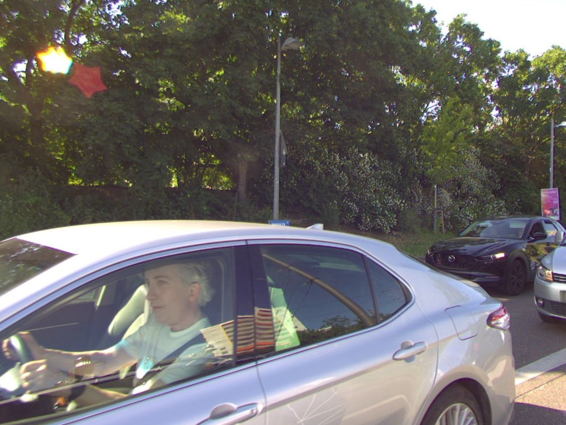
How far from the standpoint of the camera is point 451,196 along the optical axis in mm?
24896

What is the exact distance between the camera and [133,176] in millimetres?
13240

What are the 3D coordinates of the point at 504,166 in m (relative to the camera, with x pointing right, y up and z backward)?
(13.96, 2.81, -29.86)

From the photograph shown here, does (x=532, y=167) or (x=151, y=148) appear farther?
(x=532, y=167)

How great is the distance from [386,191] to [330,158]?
338cm

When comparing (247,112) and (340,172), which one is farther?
(340,172)

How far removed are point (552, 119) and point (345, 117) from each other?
60.8ft

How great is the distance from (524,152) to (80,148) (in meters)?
26.8

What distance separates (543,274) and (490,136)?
25777mm

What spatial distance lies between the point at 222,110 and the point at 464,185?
17.3 m

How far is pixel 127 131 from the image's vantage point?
1215 centimetres

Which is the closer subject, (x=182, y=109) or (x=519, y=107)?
(x=182, y=109)

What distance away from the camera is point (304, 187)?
64.5 ft

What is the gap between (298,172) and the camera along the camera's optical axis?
19775 mm

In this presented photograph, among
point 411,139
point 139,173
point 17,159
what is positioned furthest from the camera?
point 411,139

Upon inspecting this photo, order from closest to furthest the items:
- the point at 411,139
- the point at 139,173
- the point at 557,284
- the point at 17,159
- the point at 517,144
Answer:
the point at 557,284 → the point at 139,173 → the point at 17,159 → the point at 411,139 → the point at 517,144

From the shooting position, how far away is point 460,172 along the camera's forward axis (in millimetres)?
22317

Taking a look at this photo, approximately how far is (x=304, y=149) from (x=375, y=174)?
3.72 meters

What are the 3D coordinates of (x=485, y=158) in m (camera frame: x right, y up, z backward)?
(12.75, 3.24, -29.68)

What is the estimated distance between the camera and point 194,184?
17456mm

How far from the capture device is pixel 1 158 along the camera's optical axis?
13946mm

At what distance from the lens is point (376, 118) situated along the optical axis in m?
17.4

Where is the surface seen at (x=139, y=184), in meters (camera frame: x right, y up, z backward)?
(-4.03, 0.76, -13.30)
